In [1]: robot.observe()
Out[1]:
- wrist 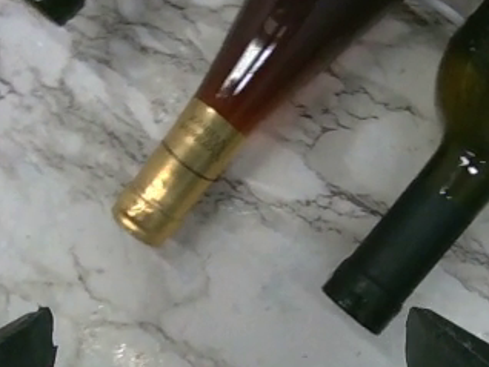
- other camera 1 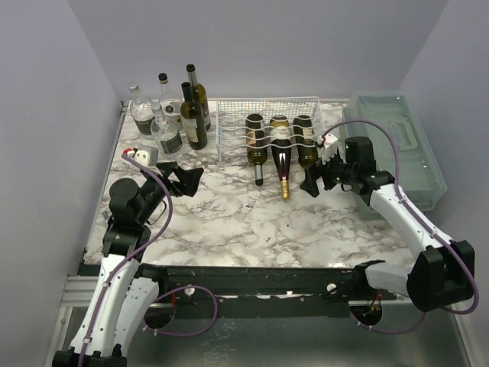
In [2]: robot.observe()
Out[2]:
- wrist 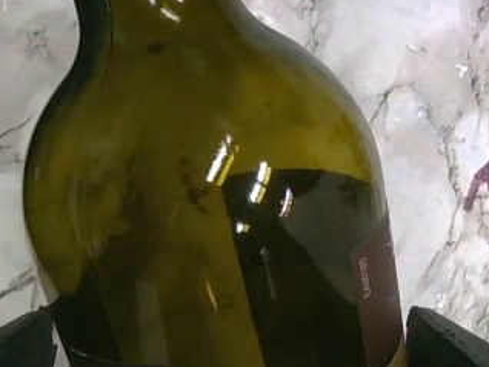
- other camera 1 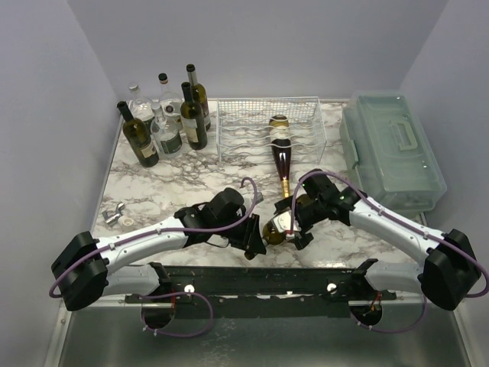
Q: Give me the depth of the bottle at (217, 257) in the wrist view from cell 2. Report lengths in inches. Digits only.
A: 3.8
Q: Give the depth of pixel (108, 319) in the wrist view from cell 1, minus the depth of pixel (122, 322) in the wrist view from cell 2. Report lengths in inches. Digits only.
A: 7.2
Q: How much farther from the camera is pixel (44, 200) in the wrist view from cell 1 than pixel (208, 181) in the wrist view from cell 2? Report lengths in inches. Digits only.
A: 7.9
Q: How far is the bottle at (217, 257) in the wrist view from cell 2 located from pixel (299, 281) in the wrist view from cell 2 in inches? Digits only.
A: 0.6
